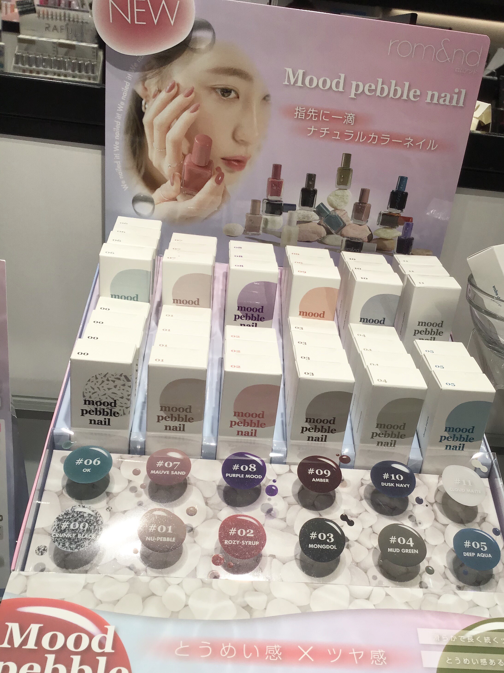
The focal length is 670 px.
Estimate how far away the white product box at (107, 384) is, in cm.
42.1
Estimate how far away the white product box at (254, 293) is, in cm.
50.5
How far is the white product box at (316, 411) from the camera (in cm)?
43.7
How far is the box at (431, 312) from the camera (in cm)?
51.9
